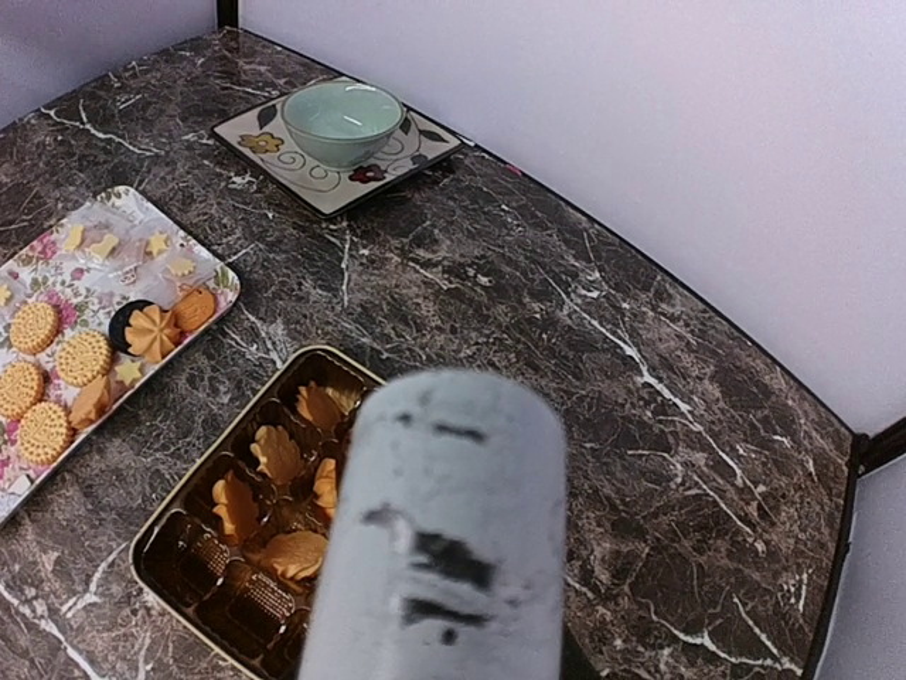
### How far in front of the end effector tip, along its axis, is the round cookie near [82, 357]? Don't use digits.
twenty centimetres

### How far in front of the end effector tip, along its axis, is the floral tray near [82, 284]? Don't use digits.
twenty-six centimetres

### how far left or right do the fingers have to go to be in line with the round cookie near [82, 357]
Don't use digits.
twenty-seven centimetres to the left

### How far is the floral tray near [82, 284] displaced sideways from the gripper fingers? Don't use digits.
thirty-one centimetres to the left

